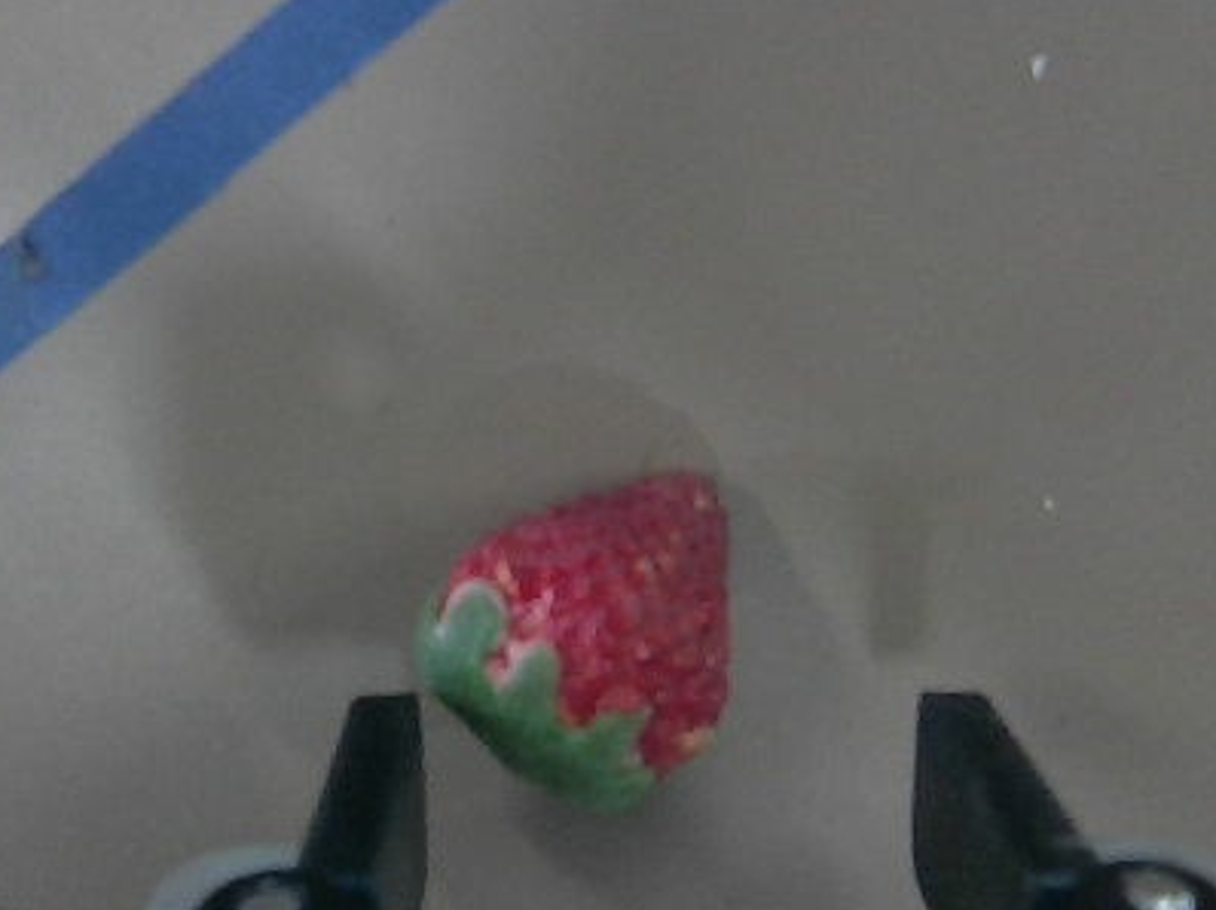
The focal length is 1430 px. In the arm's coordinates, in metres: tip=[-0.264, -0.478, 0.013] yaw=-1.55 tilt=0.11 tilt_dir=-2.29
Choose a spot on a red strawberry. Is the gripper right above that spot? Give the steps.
Red strawberry: pixel (578, 633)
Going straight down, the gripper lands at: (659, 713)
Error right in the picture ~ -0.012 m
Error up in the picture ~ 0.023 m
Picture right, in the arm's axes = (cos(yaw), sin(yaw)) = (cos(-1.55), sin(-1.55)) = (0.021, -1.000)
Picture up, in the arm's axes = (-sin(yaw), cos(yaw)) = (1.000, 0.021)
Move = error right * picture right + error up * picture up = -0.012 * (0.021, -1.000) + 0.023 * (1.000, 0.021) = (0.023, 0.012) m
New position = tip + move = (-0.264, -0.478) + (0.023, 0.012) = (-0.241, -0.466) m
Length of the move = sqrt(0.023**2 + 0.012**2) = 0.026 m
Lined up (within 0.02 m)? 0.026 >= 0.02, so no
